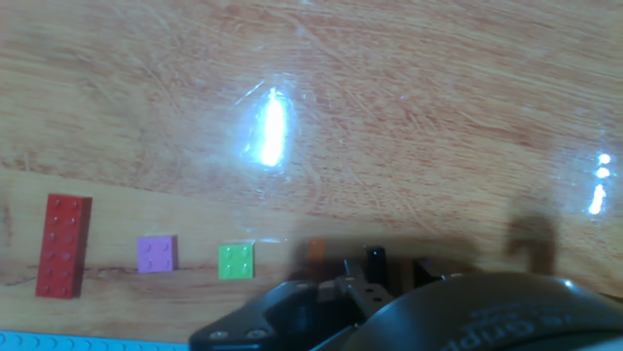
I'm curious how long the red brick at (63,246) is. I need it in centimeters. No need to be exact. 5
